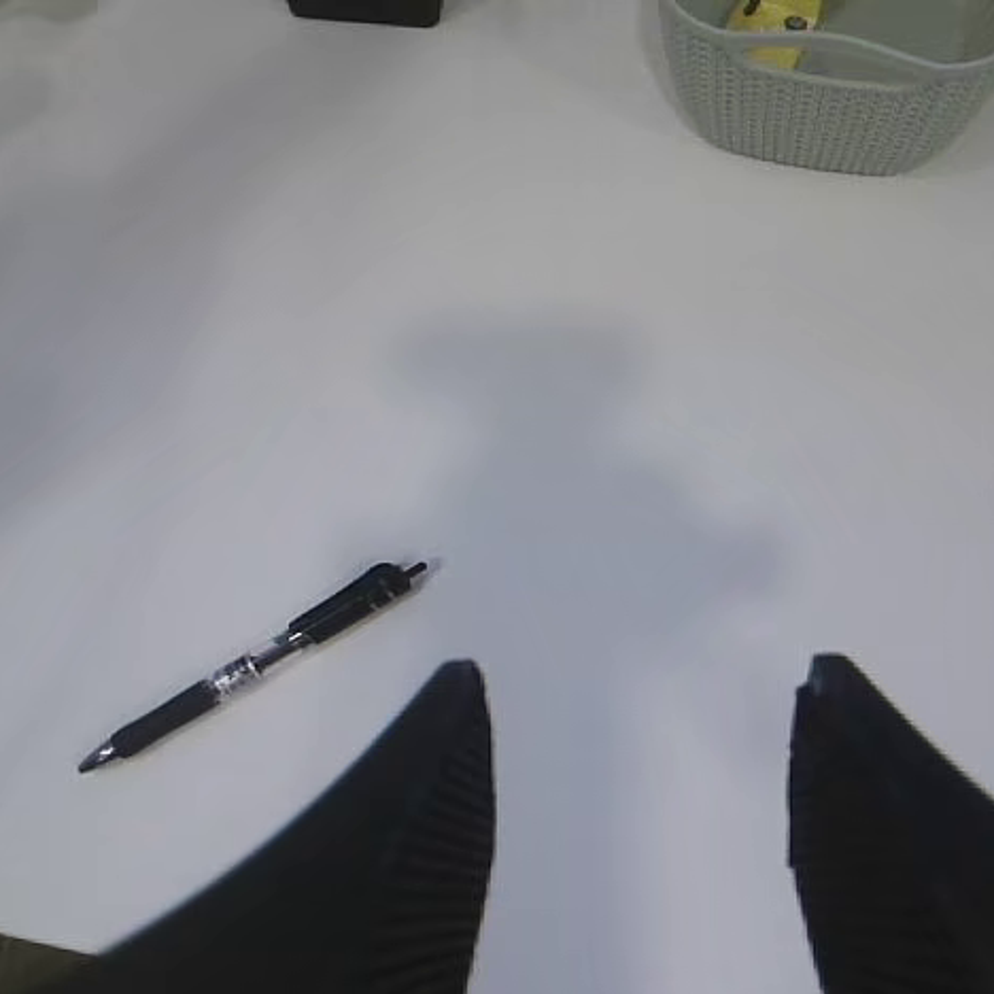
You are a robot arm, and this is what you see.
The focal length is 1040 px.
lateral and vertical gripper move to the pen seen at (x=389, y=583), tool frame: 94 mm to the left; 140 mm down
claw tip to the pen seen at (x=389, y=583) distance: 314 mm
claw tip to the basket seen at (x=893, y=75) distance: 346 mm
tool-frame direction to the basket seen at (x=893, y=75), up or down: up
